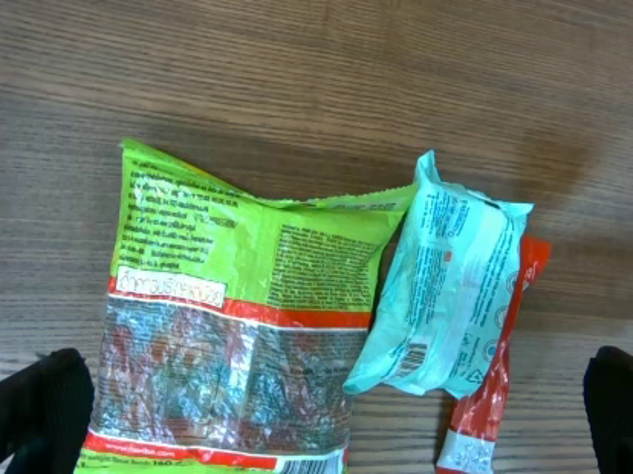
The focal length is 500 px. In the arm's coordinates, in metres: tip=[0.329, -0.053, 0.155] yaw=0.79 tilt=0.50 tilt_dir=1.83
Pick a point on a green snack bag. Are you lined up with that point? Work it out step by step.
Green snack bag: pixel (242, 282)
Going straight down, the gripper lands at: (259, 262)
Offset right in the picture ~ -0.008 m
Offset up in the picture ~ -0.009 m
Picture right, in the arm's axes = (cos(yaw), sin(yaw)) = (cos(0.79), sin(0.79)) = (0.704, 0.710)
Picture up, in the arm's axes = (-sin(yaw), cos(yaw)) = (-0.710, 0.704)
Move = offset right * picture right + offset up * picture up = -0.008 * (0.704, 0.710) + (-0.009) * (-0.710, 0.704) = (0.001, -0.012) m
Goal = tip + move = (0.329, -0.053) + (0.001, -0.012) = (0.330, -0.065) m
Length of the move = sqrt(0.001**2 + (-0.012)**2) = 0.012 m
Lined up (within 0.02 m)? 0.012 < 0.02, so yes
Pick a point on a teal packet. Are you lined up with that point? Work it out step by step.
Teal packet: pixel (428, 350)
Going straight down, the gripper lands at: (259, 262)
Offset right in the picture ~ 0.084 m
Offset up in the picture ~ -0.046 m
Picture right, in the arm's axes = (cos(yaw), sin(yaw)) = (cos(0.79), sin(0.79)) = (0.704, 0.710)
Picture up, in the arm's axes = (-sin(yaw), cos(yaw)) = (-0.710, 0.704)
Move = offset right * picture right + offset up * picture up = 0.084 * (0.704, 0.710) + (-0.046) * (-0.710, 0.704) = (0.092, 0.027) m
Goal = tip + move = (0.329, -0.053) + (0.092, 0.027) = (0.421, -0.026) m
Length of the move = sqrt(0.092**2 + 0.027**2) = 0.096 m
Lined up (within 0.02 m)? 0.096 >= 0.02, so no
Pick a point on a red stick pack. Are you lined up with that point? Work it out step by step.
Red stick pack: pixel (477, 418)
Going straight down, the gripper lands at: (259, 262)
Offset right in the picture ~ 0.126 m
Offset up in the picture ~ -0.096 m
Picture right, in the arm's axes = (cos(yaw), sin(yaw)) = (cos(0.79), sin(0.79)) = (0.704, 0.710)
Picture up, in the arm's axes = (-sin(yaw), cos(yaw)) = (-0.710, 0.704)
Move = offset right * picture right + offset up * picture up = 0.126 * (0.704, 0.710) + (-0.096) * (-0.710, 0.704) = (0.157, 0.022) m
Goal = tip + move = (0.329, -0.053) + (0.157, 0.022) = (0.486, -0.031) m
Length of the move = sqrt(0.157**2 + 0.022**2) = 0.159 m
Lined up (within 0.02 m)? 0.159 >= 0.02, so no
